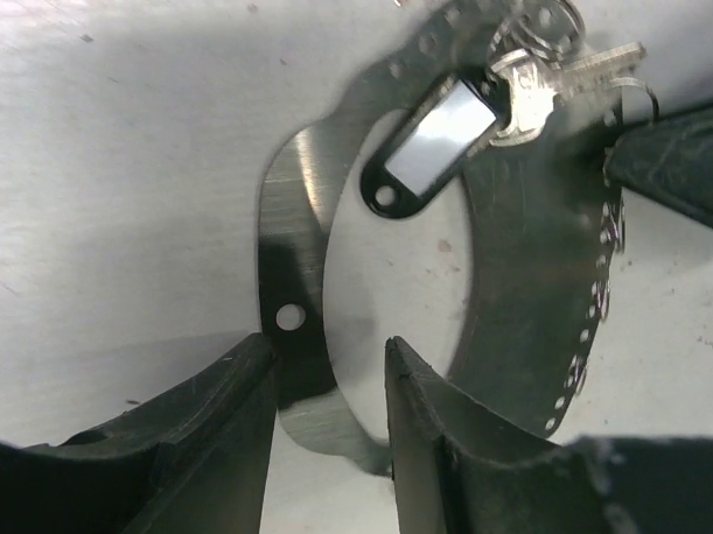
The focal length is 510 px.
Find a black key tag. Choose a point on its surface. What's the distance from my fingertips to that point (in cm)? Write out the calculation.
Where the fingertips would meet: at (327, 343), depth ≈ 14.9 cm
Black key tag: at (459, 117), depth ≈ 14.4 cm
Forward = object depth - fingertip depth = 14.4 - 14.9 = -0.5 cm
Right of the fingertips ≈ 3.8 cm
Down from the fingertips ≈ -6.5 cm
Distance = √(forward² + right² + down²) = √((-0.5)² + 3.8² + (-6.5)²) = 7.5 cm
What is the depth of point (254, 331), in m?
0.149
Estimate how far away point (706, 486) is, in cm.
3.1
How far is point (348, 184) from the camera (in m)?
0.143
